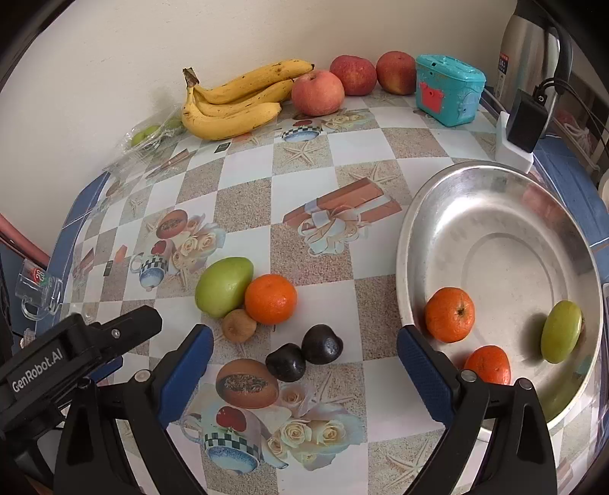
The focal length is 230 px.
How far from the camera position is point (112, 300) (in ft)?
0.740

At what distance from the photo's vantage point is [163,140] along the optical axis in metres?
0.309

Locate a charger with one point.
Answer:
[523,126]

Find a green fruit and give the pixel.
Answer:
(561, 330)

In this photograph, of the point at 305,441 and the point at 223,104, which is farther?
the point at 223,104

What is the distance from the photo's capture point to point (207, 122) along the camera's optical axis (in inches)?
11.06

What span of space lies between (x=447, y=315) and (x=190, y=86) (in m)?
0.448

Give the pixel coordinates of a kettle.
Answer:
(529, 50)

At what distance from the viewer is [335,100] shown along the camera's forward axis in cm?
24.8

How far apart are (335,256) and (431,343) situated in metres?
0.099

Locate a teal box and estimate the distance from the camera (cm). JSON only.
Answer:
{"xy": [449, 89], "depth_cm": 17.7}

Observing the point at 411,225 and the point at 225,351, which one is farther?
the point at 225,351

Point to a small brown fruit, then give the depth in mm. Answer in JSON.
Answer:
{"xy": [238, 325], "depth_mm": 156}

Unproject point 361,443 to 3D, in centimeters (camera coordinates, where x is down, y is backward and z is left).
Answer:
(12.4, -12.1, -3.9)

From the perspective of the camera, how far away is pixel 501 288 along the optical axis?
0.460 feet

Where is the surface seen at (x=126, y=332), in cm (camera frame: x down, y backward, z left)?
(3.7, -9.2, 9.2)

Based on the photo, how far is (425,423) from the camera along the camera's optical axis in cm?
11.6

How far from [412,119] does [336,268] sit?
233 mm

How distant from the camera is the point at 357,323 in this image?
0.525ft

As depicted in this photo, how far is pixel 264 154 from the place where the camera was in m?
0.256

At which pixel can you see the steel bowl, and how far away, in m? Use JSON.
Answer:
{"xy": [430, 213], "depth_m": 0.161}

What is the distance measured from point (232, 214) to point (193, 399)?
0.181 metres

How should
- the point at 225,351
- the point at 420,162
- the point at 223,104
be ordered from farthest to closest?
the point at 223,104 → the point at 420,162 → the point at 225,351
